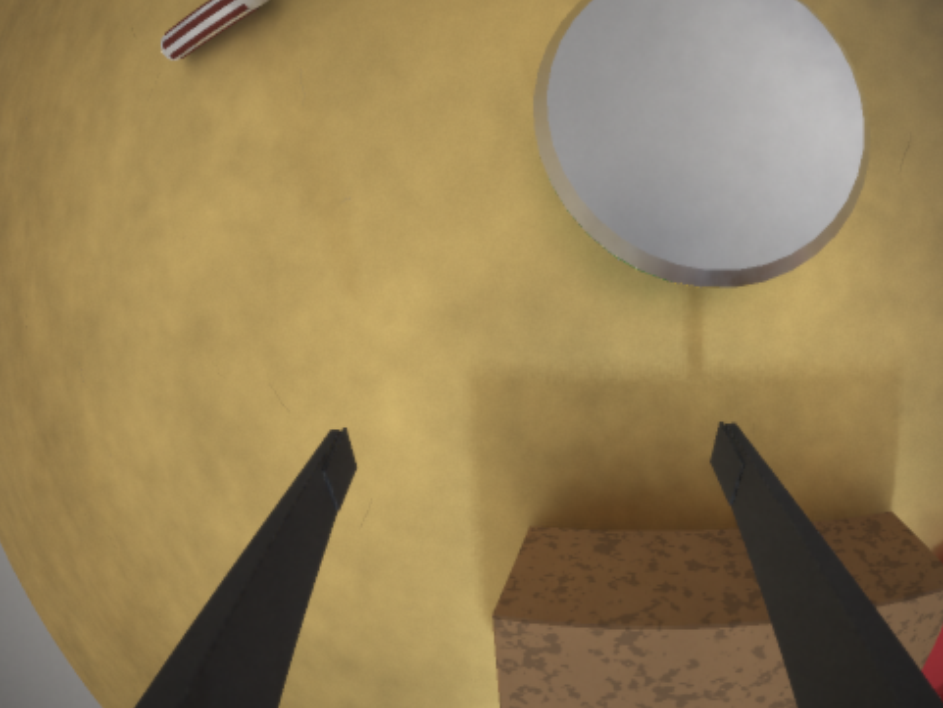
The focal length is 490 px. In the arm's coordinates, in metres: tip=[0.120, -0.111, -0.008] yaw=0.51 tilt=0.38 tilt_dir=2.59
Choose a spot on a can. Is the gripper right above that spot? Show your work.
Can: at (702, 124)
Going straight down, the gripper lands at: (551, 417)
Gap right in the picture ≈ 0.041 m
Gap up in the picture ≈ 0.078 m
Picture right, in the arm's axes = (cos(yaw), sin(yaw)) = (cos(0.51), sin(0.51)) = (0.873, 0.488)
Picture up, in the arm's axes = (-sin(yaw), cos(yaw)) = (-0.488, 0.873)
Move = gap right · picture right + gap up · picture up = 0.041 · (0.873, 0.488) + 0.078 · (-0.488, 0.873) = (-0.002, 0.088) m
Goal = tip + move = (0.120, -0.111) + (-0.002, 0.088) = (0.118, -0.023) m
Length of the move = √((-0.002)² + 0.088²) = 0.088 m
Lined up (within 0.02 m)? 0.088 ≥ 0.02, so no
